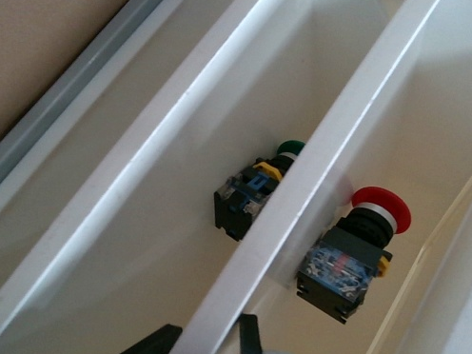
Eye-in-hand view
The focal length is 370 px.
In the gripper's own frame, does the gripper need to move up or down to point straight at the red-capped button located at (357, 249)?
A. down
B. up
B
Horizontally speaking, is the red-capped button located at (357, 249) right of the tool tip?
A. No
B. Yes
B
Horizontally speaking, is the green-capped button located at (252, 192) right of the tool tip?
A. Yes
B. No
A
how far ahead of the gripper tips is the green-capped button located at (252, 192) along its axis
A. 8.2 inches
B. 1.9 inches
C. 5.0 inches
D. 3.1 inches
D
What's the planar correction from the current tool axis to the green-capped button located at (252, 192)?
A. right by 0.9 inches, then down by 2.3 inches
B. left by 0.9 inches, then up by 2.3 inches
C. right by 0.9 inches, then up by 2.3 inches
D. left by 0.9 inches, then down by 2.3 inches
C
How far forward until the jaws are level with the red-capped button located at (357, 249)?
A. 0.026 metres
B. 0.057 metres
B
